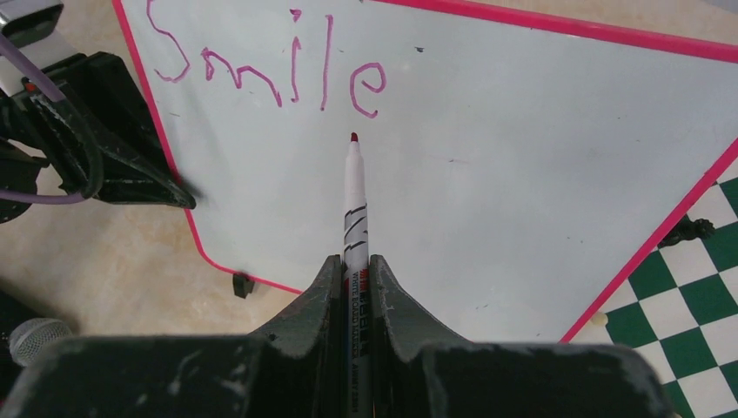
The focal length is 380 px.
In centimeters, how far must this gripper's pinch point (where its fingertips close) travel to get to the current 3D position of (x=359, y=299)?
3.7

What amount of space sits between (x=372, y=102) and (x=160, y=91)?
15.8cm

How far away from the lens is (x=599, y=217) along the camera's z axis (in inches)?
8.89

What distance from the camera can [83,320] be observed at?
43.2 centimetres

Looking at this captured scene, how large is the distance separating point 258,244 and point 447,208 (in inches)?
7.10

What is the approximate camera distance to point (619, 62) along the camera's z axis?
0.170 metres

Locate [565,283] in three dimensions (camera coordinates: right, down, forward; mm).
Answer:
(140, 51, 267)

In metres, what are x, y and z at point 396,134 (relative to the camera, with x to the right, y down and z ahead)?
(0.017, -0.048, 0.232)

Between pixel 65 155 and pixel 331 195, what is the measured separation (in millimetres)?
205

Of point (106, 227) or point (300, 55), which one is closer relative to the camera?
point (300, 55)

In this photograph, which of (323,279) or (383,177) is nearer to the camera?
(323,279)

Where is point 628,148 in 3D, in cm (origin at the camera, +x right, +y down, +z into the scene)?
(13.6, -3.3, 19.4)

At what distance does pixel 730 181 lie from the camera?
35.0 cm

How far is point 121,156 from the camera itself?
28.5 centimetres

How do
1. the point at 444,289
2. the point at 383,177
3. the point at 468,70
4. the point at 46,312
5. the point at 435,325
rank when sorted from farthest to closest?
the point at 46,312 > the point at 444,289 > the point at 383,177 > the point at 468,70 > the point at 435,325

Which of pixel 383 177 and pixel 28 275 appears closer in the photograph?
pixel 383 177

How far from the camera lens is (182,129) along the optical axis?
0.284 meters

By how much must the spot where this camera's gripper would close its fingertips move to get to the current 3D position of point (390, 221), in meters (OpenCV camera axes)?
(0.019, -0.013, 0.129)

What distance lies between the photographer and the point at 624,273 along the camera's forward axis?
0.804 feet

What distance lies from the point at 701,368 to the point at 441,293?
0.251 m

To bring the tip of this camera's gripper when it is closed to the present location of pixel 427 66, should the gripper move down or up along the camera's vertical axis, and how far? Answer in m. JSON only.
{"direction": "up", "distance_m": 0.098}

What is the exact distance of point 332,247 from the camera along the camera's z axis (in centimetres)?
31.4

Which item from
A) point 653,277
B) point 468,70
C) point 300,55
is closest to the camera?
point 468,70

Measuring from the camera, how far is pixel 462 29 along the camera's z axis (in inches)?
7.22

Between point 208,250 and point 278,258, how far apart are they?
0.289ft

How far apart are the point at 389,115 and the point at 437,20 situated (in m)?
0.059

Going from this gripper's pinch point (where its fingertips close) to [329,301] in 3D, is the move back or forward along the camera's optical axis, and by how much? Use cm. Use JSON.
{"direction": "back", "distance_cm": 5.6}
